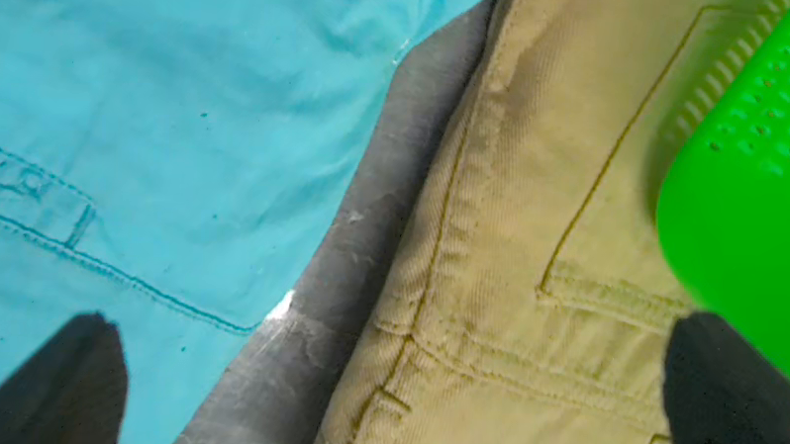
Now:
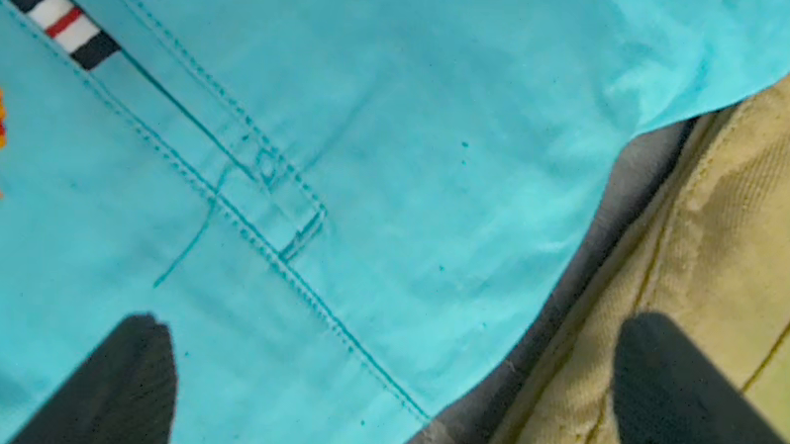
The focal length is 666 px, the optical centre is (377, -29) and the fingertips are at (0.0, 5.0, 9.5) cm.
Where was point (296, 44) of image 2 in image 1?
[18, 79]
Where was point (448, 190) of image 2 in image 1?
[200, 154]
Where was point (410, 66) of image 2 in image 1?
[132, 66]
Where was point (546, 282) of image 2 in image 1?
[332, 197]
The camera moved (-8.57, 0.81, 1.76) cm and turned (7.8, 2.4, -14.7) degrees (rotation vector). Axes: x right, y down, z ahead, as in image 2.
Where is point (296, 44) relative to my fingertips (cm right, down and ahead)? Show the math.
In image 1: (18, 79)
Lens distortion: small
Without the rotation = (18, 79) rotated by (-7.8, -2.4, 14.7) degrees = (-56, 73)
Shift in x = -56 - 296 = -352 px
Pixels from centre = -56 - 377 = -433 px
Depth = (focal length · move right - pixels from centre · move ahead) / shift = (666 · (-8.57) - (-433) · 1.76) / (-352) = (-5707.62 - (-762.08)) / (-352) = -4945.54 / (-352) = 14.0 cm
Right of the camera = (x - centre x) · depth / focal length = (296 - 377) · 14.0 / 666 = -1.7 cm
Down from the camera = (y - centre y) · depth / focal length = (44 - (-29)) · 14.0 / 666 = 1.5 cm
From the fingertips = (right, down, depth) - fingertips = (-1.7, 1.5, 14.0) - (0.0, 5.0, 9.5) = (-1.7, -3.5, 4.5) cm
Would closing now pinch that exact spot? no
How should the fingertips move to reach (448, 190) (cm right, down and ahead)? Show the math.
In image 1: (200, 154)
Lens distortion: small
Without the rotation = (200, 154) rotated by (-7.8, -2.4, 14.7) degrees = (106, 199)
Shift in x = 106 - 448 = -342 px
Pixels from centre = 106 - 377 = -271 px
Depth = (focal length · move right - pixels from centre · move ahead) / shift = (666 · (-8.57) - (-271) · 1.76) / (-342) = (-5707.62 - (-476.96)) / (-342) = -5230.66 / (-342) = 15.3 cm
Right of the camera ≈ 1.6 cm
Down from the camera ≈ 4.7 cm
From the fingertips = (right, down, depth) - fingertips = (1.6, 4.7, 15.3) - (0.0, 5.0, 9.5) = (1.6, -0.3, 5.8) cm
Would closing now pinch that exact spot? no
